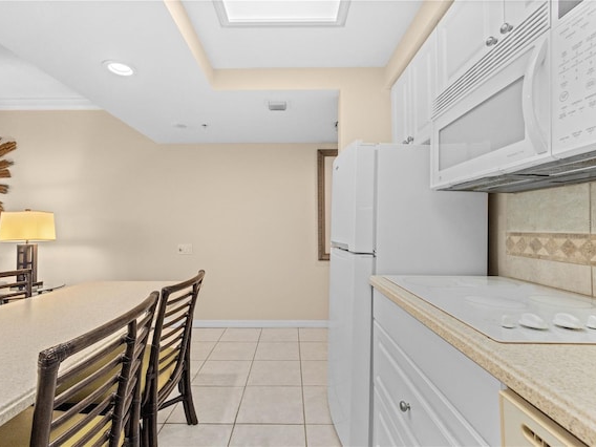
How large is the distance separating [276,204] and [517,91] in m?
3.00

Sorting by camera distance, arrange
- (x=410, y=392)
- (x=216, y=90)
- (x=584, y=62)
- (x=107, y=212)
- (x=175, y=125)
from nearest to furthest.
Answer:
(x=584, y=62), (x=410, y=392), (x=216, y=90), (x=175, y=125), (x=107, y=212)

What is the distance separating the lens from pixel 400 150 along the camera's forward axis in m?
1.58

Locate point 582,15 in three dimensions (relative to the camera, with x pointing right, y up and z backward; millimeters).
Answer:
(633, 464, -739)

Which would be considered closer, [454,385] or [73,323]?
[454,385]

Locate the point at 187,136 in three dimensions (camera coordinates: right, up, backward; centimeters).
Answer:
(-122, 95, -351)

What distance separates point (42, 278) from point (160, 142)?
6.88 feet

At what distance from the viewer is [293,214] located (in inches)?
150

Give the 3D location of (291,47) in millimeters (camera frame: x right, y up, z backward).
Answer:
(-47, 1133, -2084)

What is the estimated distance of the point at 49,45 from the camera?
5.61 ft

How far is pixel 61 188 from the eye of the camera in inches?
145

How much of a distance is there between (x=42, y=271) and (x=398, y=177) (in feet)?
13.6

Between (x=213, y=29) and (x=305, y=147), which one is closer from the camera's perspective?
(x=213, y=29)

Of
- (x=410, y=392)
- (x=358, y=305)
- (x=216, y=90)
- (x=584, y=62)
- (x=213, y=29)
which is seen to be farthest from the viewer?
(x=216, y=90)

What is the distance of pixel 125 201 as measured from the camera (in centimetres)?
374

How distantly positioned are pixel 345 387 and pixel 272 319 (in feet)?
7.48

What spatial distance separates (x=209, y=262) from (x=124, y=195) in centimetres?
127

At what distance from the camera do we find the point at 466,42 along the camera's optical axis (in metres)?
1.27

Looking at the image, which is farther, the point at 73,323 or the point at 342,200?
the point at 342,200

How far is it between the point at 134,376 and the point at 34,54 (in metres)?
1.90

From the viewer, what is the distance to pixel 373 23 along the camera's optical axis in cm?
187

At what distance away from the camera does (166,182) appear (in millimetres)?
3769

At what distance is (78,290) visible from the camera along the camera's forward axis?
1827 millimetres
